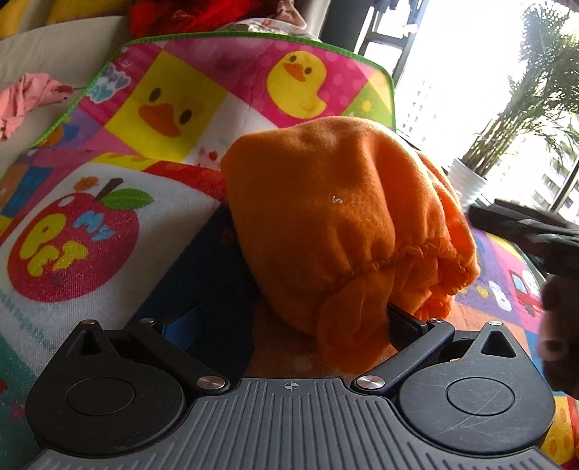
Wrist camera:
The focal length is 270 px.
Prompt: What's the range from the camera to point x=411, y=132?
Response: 230.8 centimetres

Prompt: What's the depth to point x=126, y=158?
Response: 25.2 centimetres

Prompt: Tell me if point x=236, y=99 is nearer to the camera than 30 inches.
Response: yep

